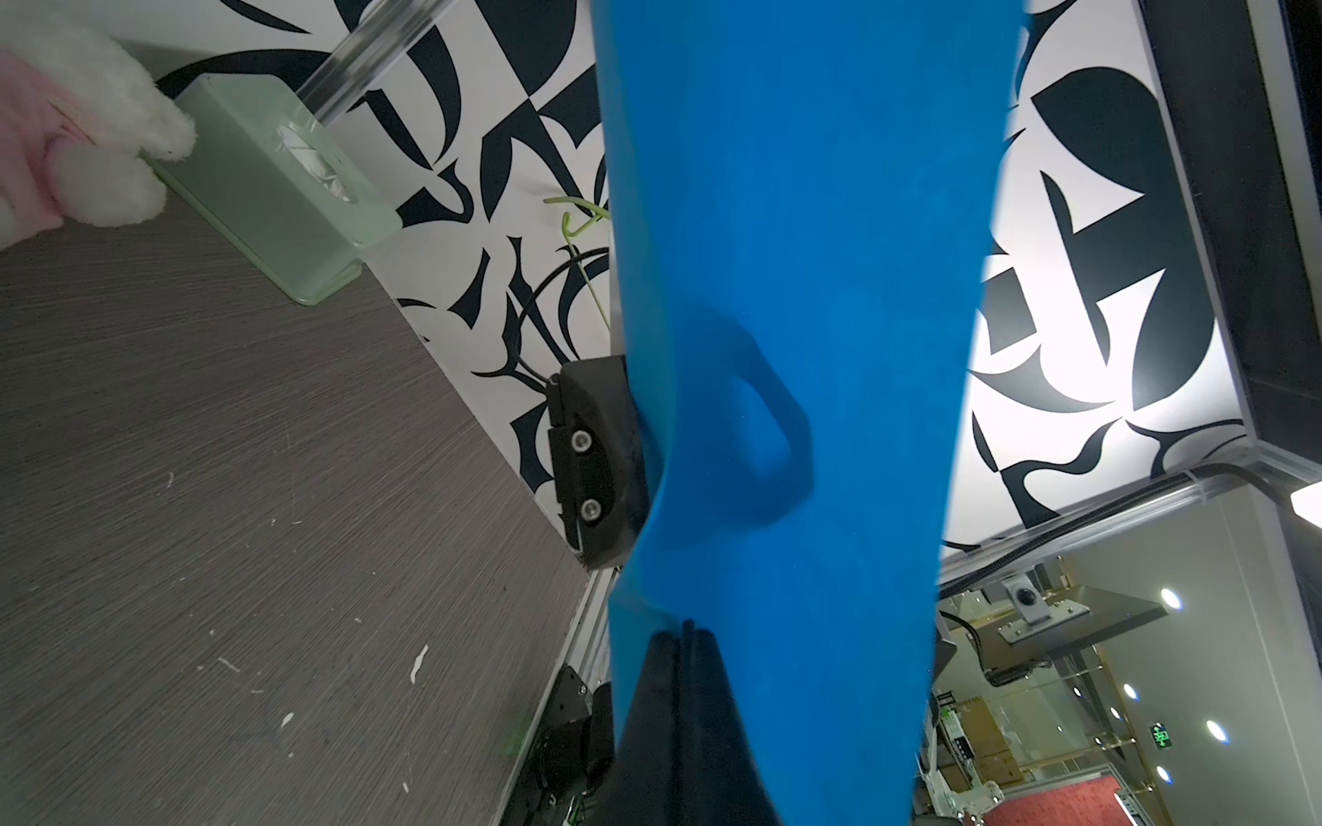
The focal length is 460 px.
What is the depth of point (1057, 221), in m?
0.581
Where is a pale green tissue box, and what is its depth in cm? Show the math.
Location: (268, 179)
Edges: (224, 233), (322, 127)
Apparent span = √((322 - 224)² + (233 - 127)²) = 144 px
Real span ≈ 15.4 cm
Distance from the camera = focal length × real span / apparent span = 460 × 15.4 / 144 = 49.2 cm
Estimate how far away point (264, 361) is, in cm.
45.5
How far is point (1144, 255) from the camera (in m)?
0.579
